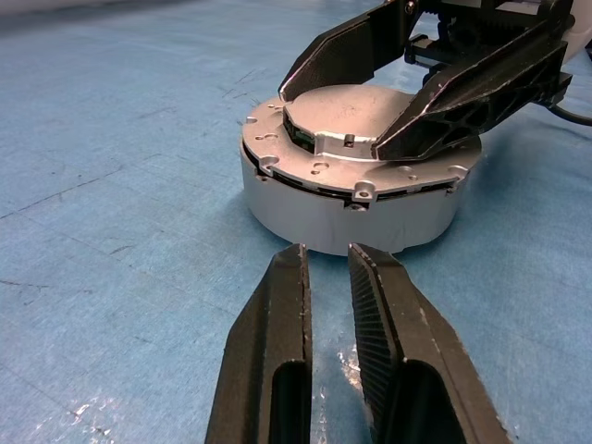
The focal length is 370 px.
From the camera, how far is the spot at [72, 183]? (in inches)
7.0 inches
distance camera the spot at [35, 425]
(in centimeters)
9.2 centimeters
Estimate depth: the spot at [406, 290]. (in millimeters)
74 millimeters
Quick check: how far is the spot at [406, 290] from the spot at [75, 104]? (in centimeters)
27.2 centimeters
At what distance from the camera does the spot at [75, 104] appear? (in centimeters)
25.3 centimeters
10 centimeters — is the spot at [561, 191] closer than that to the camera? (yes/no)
no
